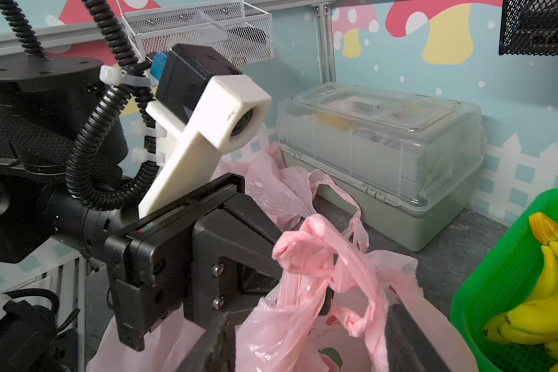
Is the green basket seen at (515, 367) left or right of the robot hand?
Right
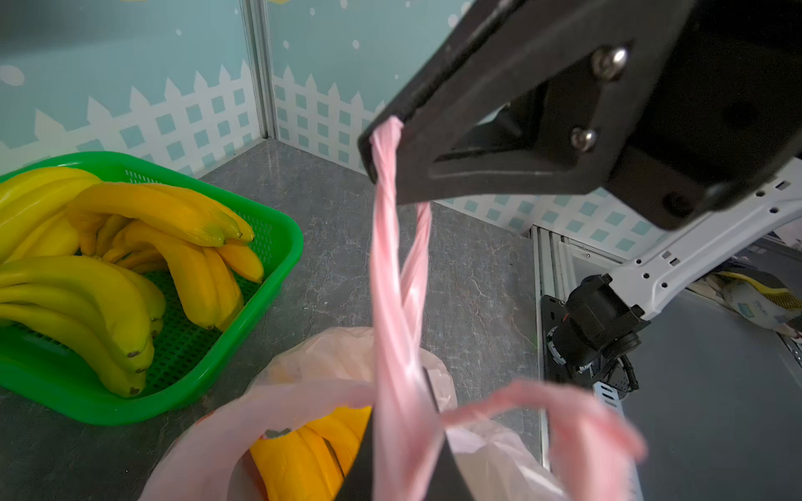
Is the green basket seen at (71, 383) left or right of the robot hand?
Left
